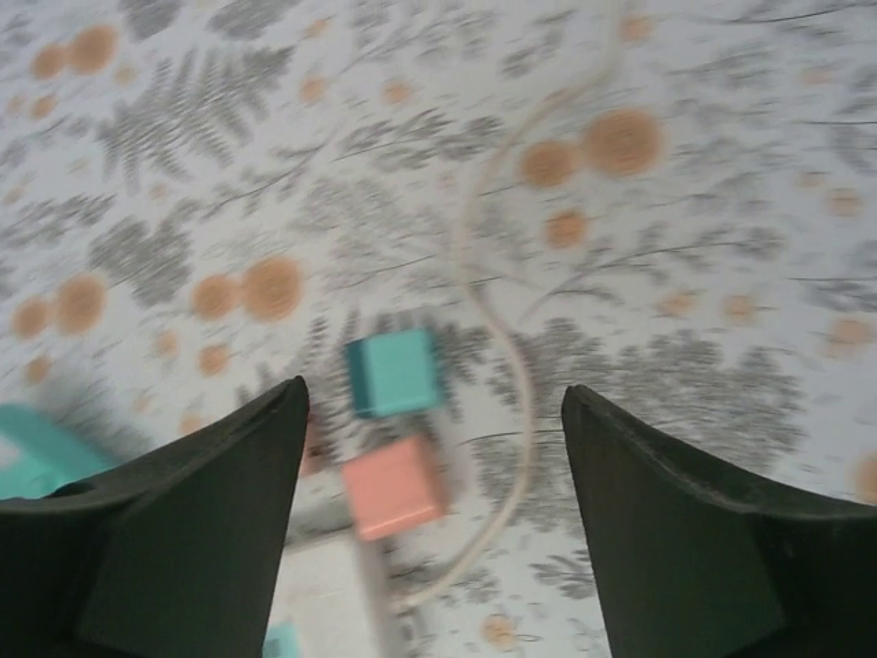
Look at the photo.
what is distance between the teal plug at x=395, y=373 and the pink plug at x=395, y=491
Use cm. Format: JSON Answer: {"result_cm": 5.7}
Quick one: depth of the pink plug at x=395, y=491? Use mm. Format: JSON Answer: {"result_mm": 258}
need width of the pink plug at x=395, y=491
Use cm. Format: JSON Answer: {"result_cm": 4.6}
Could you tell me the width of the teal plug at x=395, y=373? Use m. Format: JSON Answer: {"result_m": 0.047}
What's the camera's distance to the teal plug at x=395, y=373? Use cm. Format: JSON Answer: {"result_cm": 26.9}
